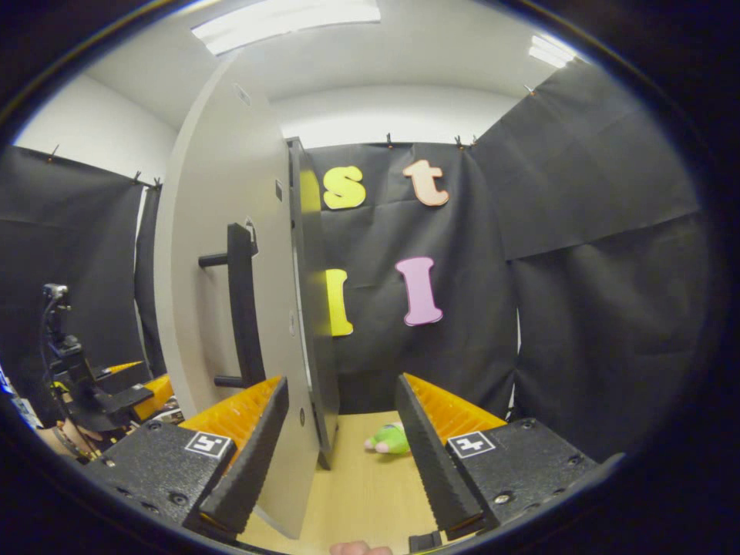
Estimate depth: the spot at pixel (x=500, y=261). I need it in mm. 895 millimetres
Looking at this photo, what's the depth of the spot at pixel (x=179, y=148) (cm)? 10.6 centimetres
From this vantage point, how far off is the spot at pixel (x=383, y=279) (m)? 0.914 metres
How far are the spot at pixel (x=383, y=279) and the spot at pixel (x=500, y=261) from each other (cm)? 48.8 centimetres
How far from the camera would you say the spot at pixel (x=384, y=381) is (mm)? 864 millimetres
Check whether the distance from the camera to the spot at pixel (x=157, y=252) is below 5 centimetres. no
